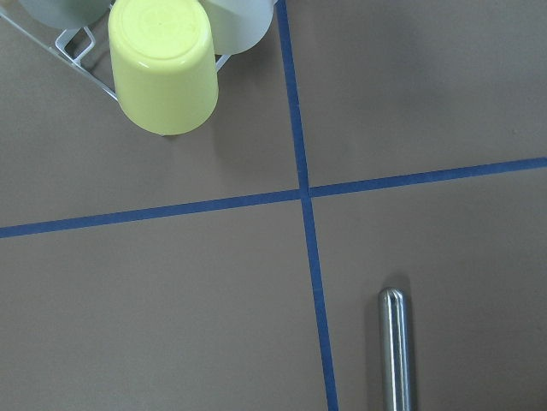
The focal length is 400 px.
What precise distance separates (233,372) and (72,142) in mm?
268

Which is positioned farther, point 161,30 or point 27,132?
point 27,132

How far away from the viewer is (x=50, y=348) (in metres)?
0.381

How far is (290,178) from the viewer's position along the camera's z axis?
0.379 metres

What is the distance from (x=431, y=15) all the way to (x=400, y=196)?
0.174 meters

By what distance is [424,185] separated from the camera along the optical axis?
0.378 metres

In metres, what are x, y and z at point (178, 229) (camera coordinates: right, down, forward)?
(-0.091, 0.020, 0.380)

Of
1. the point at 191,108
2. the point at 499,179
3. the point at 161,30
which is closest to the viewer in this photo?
the point at 161,30

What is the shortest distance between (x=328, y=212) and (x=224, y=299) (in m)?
0.129

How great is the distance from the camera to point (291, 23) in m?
0.378

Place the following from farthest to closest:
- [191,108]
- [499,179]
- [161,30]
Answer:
[499,179]
[191,108]
[161,30]

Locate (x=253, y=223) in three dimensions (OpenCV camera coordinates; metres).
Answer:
(-0.020, 0.015, 0.379)

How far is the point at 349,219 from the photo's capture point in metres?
0.378

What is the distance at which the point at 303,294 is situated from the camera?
37.9 centimetres

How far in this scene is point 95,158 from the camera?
0.380 meters

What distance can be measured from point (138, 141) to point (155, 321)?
17.2 centimetres

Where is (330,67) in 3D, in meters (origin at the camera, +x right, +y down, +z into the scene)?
(0.054, -0.134, 0.378)

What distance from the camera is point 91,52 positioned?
0.379m

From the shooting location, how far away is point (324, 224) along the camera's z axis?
37.9 cm

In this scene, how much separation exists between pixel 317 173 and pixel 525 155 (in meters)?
0.198

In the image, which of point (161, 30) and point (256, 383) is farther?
point (256, 383)

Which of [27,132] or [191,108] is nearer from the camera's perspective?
[191,108]

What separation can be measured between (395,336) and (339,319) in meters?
0.052
